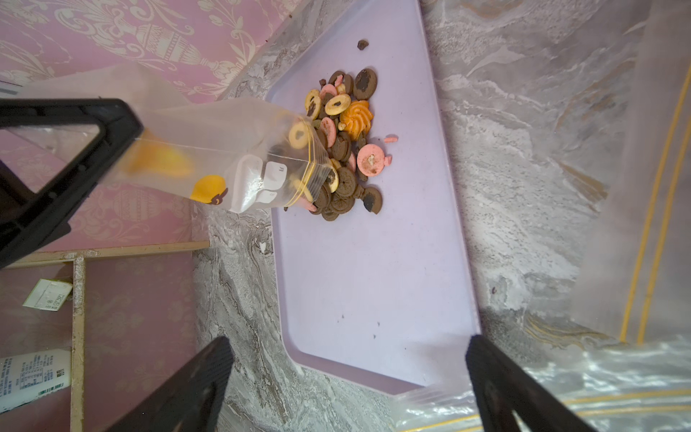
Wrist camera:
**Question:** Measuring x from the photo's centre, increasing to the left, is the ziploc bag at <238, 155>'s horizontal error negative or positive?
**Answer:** positive

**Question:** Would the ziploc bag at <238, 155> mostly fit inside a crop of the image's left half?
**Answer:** yes

